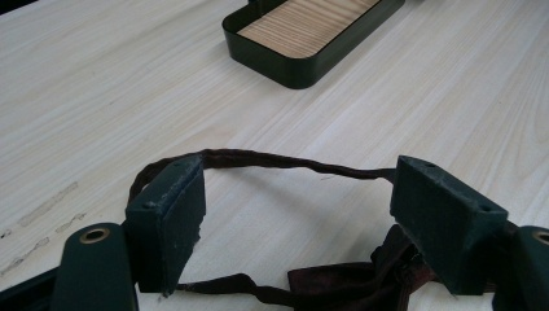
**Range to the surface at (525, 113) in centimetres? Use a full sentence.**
From the lens, the surface at (525, 113) is about 20.9 centimetres away.

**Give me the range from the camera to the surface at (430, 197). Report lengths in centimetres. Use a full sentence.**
From the viewpoint of this photo, the surface at (430, 197) is 8.0 centimetres away.

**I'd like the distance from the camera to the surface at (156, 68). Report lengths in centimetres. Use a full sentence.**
The surface at (156, 68) appears at a camera distance of 26.2 centimetres.

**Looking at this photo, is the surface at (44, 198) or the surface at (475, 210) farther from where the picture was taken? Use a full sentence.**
Of the surface at (44, 198) and the surface at (475, 210), the more remote from the camera is the surface at (44, 198).

